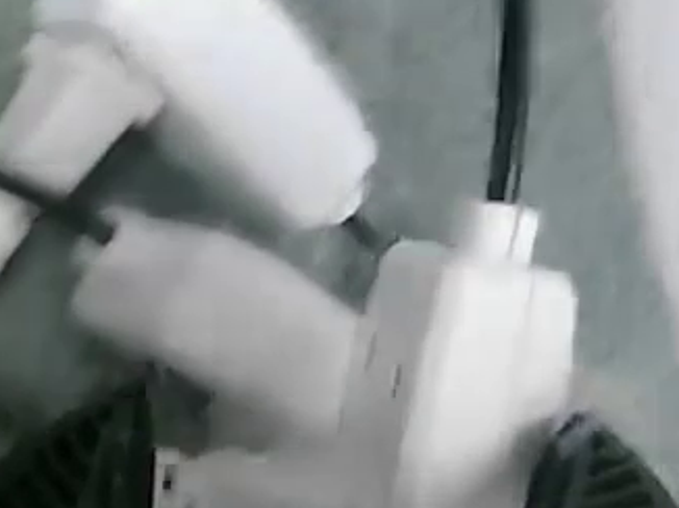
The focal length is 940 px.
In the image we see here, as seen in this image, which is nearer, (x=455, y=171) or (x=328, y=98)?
(x=328, y=98)

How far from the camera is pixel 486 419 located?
13.9 cm

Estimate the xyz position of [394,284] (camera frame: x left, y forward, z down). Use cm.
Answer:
(-0.8, 14.7, 0.5)

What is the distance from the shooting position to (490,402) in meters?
0.139

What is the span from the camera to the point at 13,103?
5.33 inches

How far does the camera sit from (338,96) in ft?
0.485

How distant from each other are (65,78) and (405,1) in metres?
0.098

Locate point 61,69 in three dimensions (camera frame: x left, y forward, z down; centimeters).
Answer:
(3.8, 12.6, -2.5)

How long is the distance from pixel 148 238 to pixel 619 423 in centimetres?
19.4

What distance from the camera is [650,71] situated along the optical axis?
0.853 feet

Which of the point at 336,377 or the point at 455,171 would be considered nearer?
the point at 336,377

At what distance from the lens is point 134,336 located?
13.3cm

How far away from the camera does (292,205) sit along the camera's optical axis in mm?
146

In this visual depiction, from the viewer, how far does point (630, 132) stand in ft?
0.893

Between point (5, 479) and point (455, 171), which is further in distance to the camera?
point (455, 171)

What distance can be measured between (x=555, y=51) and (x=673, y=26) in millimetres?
31

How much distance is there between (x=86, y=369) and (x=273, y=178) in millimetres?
47

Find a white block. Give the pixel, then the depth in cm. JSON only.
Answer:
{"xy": [463, 371], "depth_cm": 13.7}
